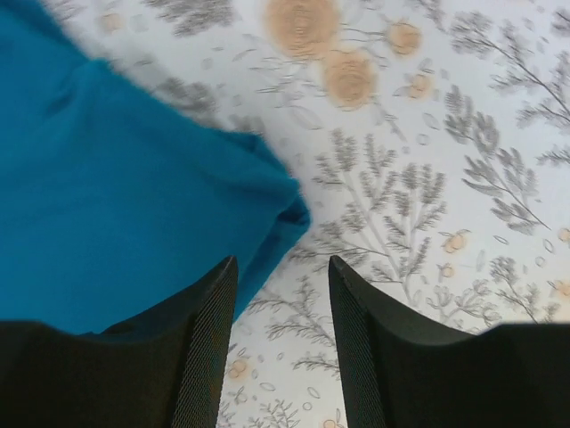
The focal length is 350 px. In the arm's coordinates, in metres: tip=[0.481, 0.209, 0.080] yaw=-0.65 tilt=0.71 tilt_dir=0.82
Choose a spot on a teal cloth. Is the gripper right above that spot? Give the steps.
Teal cloth: pixel (127, 198)
Where the gripper would land: (275, 237)
Gap right in the image ≈ -0.078 m
Gap up in the image ≈ 0.023 m
Image right, in the arm's axes = (cos(yaw), sin(yaw)) = (cos(-0.65), sin(-0.65)) = (0.796, -0.605)
Image up, in the arm's axes = (-sin(yaw), cos(yaw)) = (0.605, 0.796)
Move = gap right * image right + gap up * image up = -0.078 * (0.796, -0.605) + 0.023 * (0.605, 0.796) = (-0.048, 0.065) m
New position = tip + move = (0.481, 0.209) + (-0.048, 0.065) = (0.433, 0.274) m
Length of the move = sqrt((-0.048)^2 + 0.065^2) = 0.081 m
Lined up (within 0.02 m)? 0.081 >= 0.02, so no
